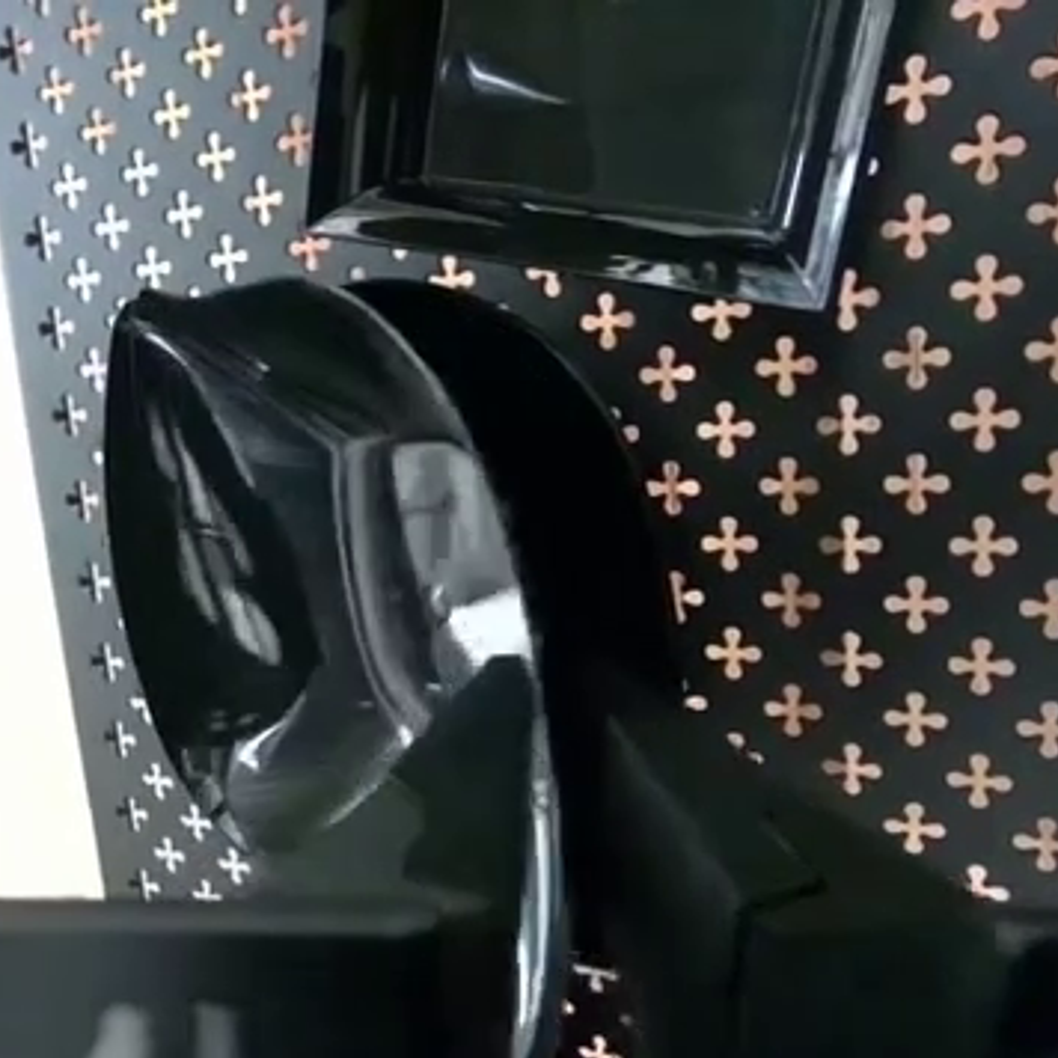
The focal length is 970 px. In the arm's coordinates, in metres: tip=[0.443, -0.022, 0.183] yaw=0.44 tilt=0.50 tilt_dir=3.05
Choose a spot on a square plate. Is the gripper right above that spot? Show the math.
Square plate: at (607, 123)
Going straight down, the gripper lands at: (654, 648)
Offset right in the image ≈ -0.001 m
Offset up in the image ≈ 0.070 m
Image right, in the arm's axes = (cos(yaw), sin(yaw)) = (cos(0.44), sin(0.44)) = (0.905, 0.426)
Image up, in the arm's axes = (-sin(yaw), cos(yaw)) = (-0.426, 0.905)
Move = offset right · image right + offset up · image up = -0.001 · (0.905, 0.426) + 0.070 · (-0.426, 0.905) = (-0.031, 0.063) m
Target = tip + move = (0.443, -0.022) + (-0.031, 0.063) = (0.412, 0.041) m
Length of the move = √((-0.031)² + 0.063²) = 0.070 m
Lined up (within 0.02 m)? 0.070 ≥ 0.02, so no
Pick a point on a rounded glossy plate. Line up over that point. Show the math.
Rounded glossy plate: at (310, 581)
Going straight down, the gripper lands at: (654, 648)
Offset right in the image ≈ -0.038 m
Offset up in the image ≈ 0.013 m
Image right, in the arm's axes = (cos(yaw), sin(yaw)) = (cos(0.44), sin(0.44)) = (0.905, 0.426)
Image up, in the arm's axes = (-sin(yaw), cos(yaw)) = (-0.426, 0.905)
Move = offset right · image right + offset up · image up = -0.038 · (0.905, 0.426) + 0.013 · (-0.426, 0.905) = (-0.040, -0.004) m
Target = tip + move = (0.443, -0.022) + (-0.040, -0.004) = (0.403, -0.026) m
Length of the move = √((-0.040)² + (-0.004)²) = 0.040 m
Lined up before the move (within 0.02 m)? 0.040 ≥ 0.02, so no
